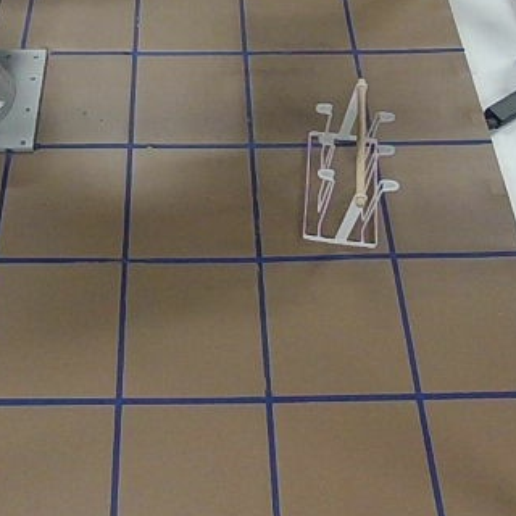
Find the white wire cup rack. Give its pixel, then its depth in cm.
(341, 165), 115.1 cm
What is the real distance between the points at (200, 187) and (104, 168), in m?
0.192
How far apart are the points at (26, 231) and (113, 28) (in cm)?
51.7
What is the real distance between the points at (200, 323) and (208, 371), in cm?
8.0
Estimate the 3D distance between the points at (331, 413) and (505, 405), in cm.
27.5
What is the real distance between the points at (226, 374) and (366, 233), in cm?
35.9
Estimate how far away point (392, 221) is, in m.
1.095
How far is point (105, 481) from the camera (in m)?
0.889
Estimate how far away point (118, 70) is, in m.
1.273
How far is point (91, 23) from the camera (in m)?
1.346
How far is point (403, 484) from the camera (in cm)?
88.4
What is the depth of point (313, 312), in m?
1.011
